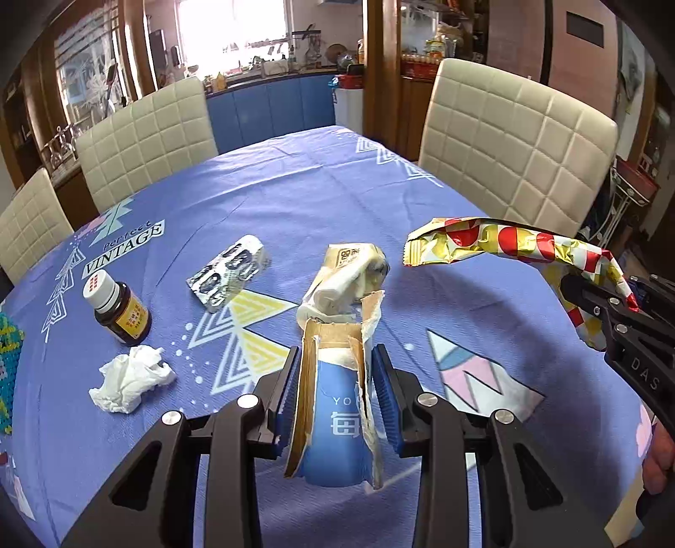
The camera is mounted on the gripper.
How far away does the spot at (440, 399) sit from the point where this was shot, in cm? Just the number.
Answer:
7.4
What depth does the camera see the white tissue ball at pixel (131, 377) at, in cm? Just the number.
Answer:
12.9
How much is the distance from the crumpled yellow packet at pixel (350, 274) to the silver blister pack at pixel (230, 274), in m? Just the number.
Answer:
0.109
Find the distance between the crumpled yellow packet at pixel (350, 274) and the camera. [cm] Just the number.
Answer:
16.4
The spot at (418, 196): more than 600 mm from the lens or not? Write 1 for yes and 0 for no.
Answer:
0
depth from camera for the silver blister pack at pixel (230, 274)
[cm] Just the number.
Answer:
20.8
